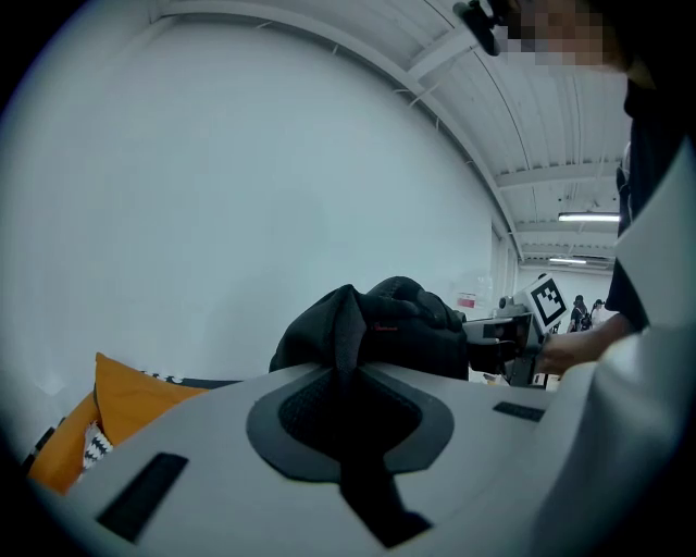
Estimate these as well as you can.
I want the depth gap: how far behind the spot at pixel (285, 321) is the spot at pixel (385, 244), in mm?
Answer:
225 mm
What is the depth value of the spot at pixel (488, 211), in mm?
Answer:
1741 mm
Need depth of the spot at pixel (307, 185) from the camera. (in mm)
Answer:
587 mm
Give the depth of the spot at pixel (285, 281) relative to the camera. (in mm)
Answer:
574 mm
The spot at pixel (302, 206) nearer to the lens than the spot at pixel (444, 200)? Return a boolean.
Answer:
true
Measure the spot at pixel (285, 281) to the spot at pixel (444, 200), straight line. (in mm)
Answer:
1258 mm
